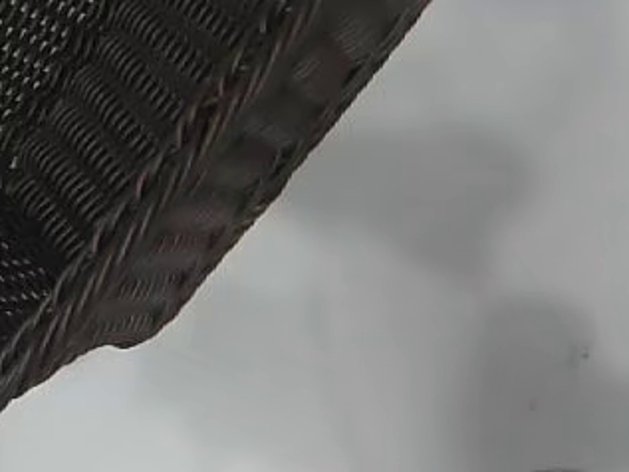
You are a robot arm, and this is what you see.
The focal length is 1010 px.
**What depth does the camera see the point at column 125, row 375 at? No need to be exact. Don't use digits.**
Sixteen inches.

**What depth does the camera see the point at column 185, row 242 at? No need to be exact. Don't use digits.**
Fourteen inches.

**What depth does the camera see the point at column 137, row 201 at? No need to be exact. Don't use digits.**
Twelve inches.

**What depth does the camera see the point at column 243, row 344 at? No need to be exact. Don't use digits.**
Fifteen inches.

**What depth does the camera see the point at column 350, row 22 at? No need to be exact. Don't use digits.**
Thirteen inches.

